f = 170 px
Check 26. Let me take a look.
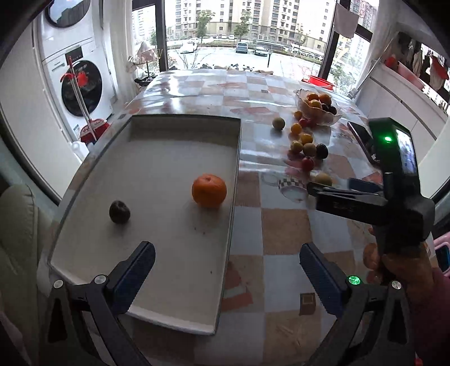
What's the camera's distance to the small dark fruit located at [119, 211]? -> 16.8 cm.
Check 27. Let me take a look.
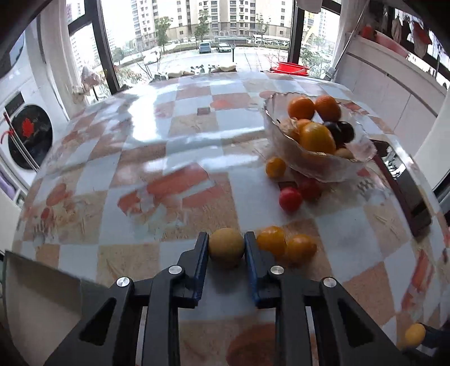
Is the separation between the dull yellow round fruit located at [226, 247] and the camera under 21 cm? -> Yes.
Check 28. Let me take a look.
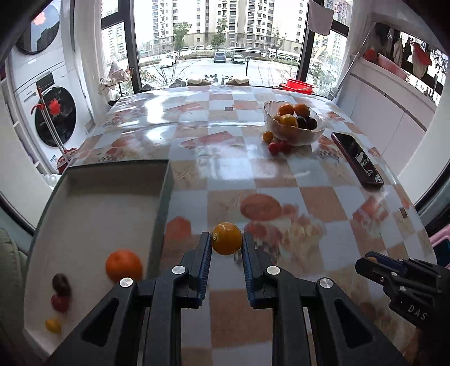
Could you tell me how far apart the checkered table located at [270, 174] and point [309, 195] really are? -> 6.4 cm.
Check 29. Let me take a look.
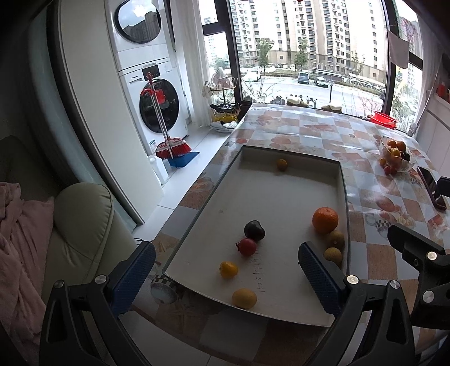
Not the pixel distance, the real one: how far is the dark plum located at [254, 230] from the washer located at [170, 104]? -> 147.8 cm.
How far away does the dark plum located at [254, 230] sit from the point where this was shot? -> 21.2 cm.
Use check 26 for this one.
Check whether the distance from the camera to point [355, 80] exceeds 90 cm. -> Yes.
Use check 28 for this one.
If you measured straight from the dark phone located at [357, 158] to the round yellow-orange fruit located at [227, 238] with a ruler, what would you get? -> 32.9 cm.
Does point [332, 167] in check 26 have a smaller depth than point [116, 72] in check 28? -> Yes.
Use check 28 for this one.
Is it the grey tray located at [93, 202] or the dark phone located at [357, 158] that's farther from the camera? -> The dark phone.
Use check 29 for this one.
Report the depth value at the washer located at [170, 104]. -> 132.2 cm.
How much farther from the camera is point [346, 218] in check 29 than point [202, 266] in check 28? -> 11.3 cm.
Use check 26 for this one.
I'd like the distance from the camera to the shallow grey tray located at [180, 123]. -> 27.4 cm.
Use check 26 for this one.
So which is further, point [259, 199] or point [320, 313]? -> Point [259, 199].
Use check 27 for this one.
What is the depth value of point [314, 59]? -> 128.1 cm.
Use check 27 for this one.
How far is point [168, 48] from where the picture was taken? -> 186.8 cm.
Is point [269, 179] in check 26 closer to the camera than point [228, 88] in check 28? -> Yes.
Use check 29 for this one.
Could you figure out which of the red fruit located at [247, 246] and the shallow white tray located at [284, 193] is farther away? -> The shallow white tray.
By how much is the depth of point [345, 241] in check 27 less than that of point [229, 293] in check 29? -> 5.9 cm.
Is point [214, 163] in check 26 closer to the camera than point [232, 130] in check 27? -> No.
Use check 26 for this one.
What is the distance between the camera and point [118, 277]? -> 6.4 cm.
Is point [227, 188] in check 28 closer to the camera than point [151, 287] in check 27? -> No.
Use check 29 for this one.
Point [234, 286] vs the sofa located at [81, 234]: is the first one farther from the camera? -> No.
